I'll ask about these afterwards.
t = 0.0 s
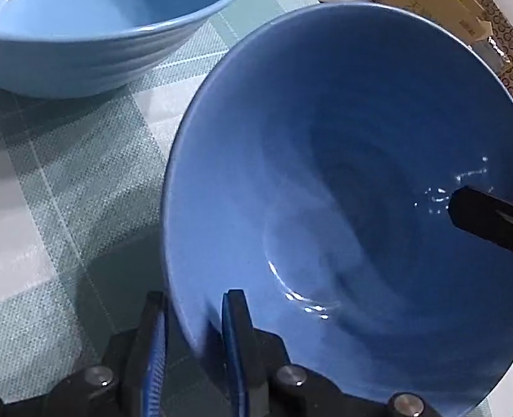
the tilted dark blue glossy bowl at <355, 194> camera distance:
193 millimetres
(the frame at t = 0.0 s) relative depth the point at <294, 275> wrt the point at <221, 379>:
79 millimetres
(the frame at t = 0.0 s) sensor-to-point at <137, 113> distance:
193 millimetres
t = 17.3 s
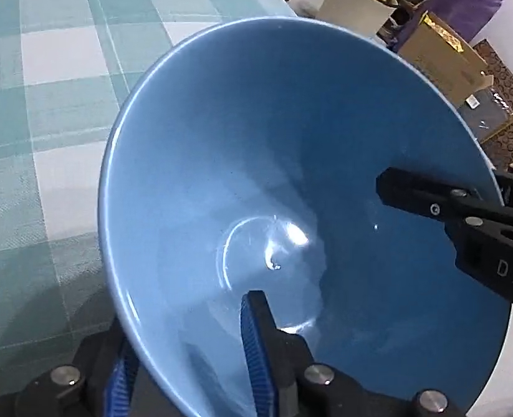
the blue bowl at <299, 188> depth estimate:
196 millimetres
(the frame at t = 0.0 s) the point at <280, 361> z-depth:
90 millimetres
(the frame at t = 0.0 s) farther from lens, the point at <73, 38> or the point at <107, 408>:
The point at <73, 38>
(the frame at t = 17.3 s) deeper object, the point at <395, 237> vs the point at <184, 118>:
The point at <395, 237>
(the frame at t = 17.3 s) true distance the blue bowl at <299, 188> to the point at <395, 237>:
57 millimetres
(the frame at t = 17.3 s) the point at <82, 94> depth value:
282 millimetres
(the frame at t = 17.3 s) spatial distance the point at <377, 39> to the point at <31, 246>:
1640 millimetres
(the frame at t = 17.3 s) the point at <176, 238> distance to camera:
147 millimetres
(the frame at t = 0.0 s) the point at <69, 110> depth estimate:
177 millimetres
